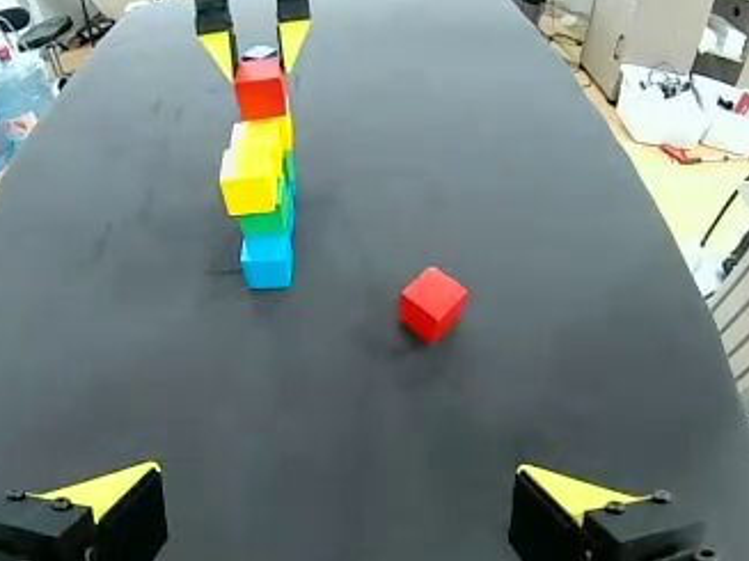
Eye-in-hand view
If the blue cube at (264, 253) is nudged a bit to the right in the camera view, does the horizontal gap between it and the red cube at (434, 303) shrink?
Yes
If this photo were mirrored horizontally, which would appear on the left, the red cube at (434, 303) or the yellow cube at (250, 177)?
The red cube
